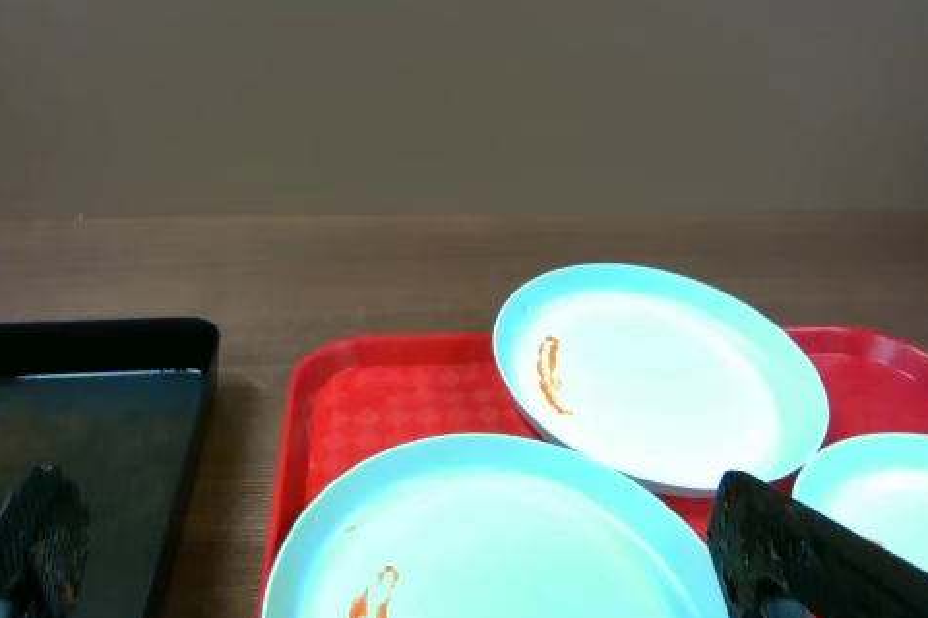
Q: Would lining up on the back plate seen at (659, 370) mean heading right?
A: Yes.
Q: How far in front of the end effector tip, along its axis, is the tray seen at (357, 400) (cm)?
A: 23.5 centimeters.
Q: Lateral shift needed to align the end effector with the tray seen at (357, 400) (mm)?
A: 24 millimeters to the left.
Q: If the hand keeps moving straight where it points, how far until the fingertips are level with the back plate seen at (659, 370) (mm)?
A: 254 millimeters.
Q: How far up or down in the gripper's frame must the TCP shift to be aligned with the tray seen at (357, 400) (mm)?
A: 154 millimeters down.
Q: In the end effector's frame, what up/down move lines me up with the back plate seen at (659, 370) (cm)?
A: 14.6 centimeters down.
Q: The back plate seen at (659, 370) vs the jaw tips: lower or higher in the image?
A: Higher.
